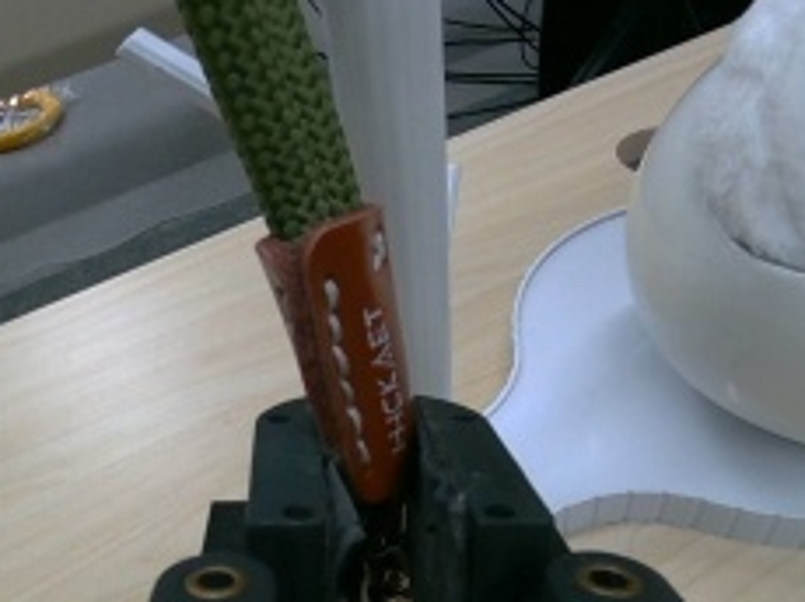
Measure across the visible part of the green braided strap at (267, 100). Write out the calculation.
Physical size ≈ 1.0 cm
Edge pixels: (226, 117), (327, 77)
Size in pixels = √((327 − 226)² + (117 − 77)²) = 109 px
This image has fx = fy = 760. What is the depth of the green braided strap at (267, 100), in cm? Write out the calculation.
Distance = focal length × physical size / size in pixels = 760 × 1.0 / 109 = 7.0 cm
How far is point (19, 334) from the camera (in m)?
0.361
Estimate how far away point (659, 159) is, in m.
0.215
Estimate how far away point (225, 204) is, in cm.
164.8
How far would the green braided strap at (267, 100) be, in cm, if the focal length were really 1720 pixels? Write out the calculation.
Distance = focal length × physical size / size in pixels = 1720 × 1.0 / 109 = 15.8 cm
